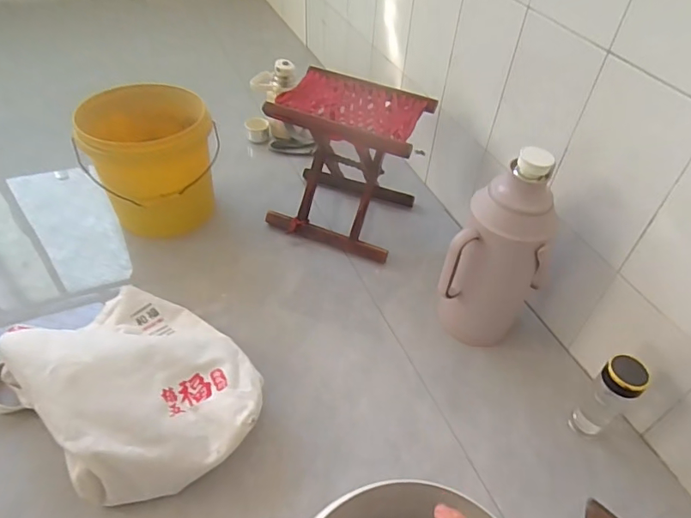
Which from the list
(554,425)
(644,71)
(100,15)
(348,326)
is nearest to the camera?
(644,71)

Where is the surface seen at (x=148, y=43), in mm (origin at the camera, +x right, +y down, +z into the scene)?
(-781, -857, 1947)

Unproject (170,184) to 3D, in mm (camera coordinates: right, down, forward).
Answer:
(-372, -158, 1042)

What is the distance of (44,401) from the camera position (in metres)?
0.711

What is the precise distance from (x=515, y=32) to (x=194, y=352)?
82.5 cm

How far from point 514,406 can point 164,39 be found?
1901 mm

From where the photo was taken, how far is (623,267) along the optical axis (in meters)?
0.806

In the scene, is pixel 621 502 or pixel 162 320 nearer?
pixel 621 502

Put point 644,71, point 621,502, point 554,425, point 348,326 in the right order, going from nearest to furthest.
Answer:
point 644,71
point 621,502
point 554,425
point 348,326

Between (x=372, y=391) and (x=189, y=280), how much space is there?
1.533ft

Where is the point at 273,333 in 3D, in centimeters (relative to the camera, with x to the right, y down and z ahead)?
(-14.7, 15.3, 99.5)

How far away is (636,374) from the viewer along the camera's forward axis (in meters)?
0.728

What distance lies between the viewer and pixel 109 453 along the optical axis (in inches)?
27.50

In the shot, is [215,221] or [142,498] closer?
[142,498]

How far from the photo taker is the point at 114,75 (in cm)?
169.0

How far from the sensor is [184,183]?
1.063m

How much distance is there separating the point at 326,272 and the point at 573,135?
58.5 cm

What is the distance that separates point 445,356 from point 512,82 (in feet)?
1.849

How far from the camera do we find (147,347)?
31.22 inches

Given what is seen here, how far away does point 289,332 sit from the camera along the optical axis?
3.288ft

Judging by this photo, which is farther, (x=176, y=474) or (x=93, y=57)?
(x=93, y=57)

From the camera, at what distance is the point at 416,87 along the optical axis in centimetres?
132.4

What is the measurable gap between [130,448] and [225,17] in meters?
1.954
